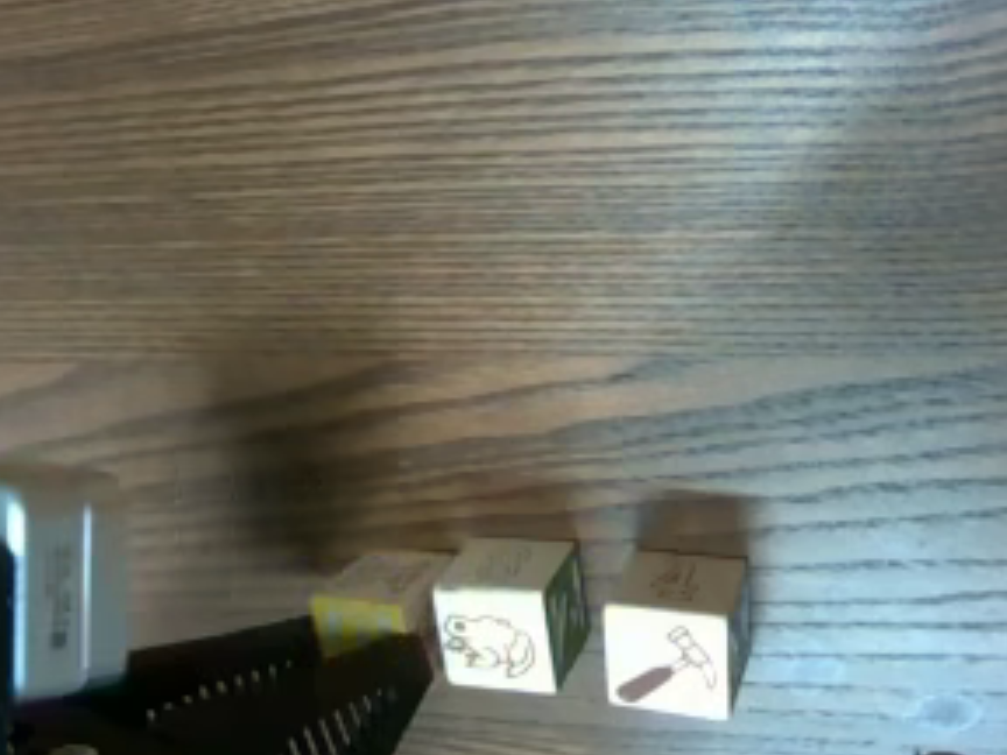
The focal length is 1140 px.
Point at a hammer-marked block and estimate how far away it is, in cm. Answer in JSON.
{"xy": [676, 613], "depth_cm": 26.7}
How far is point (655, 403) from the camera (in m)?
0.28
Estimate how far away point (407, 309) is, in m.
0.30
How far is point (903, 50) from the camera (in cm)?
23.5
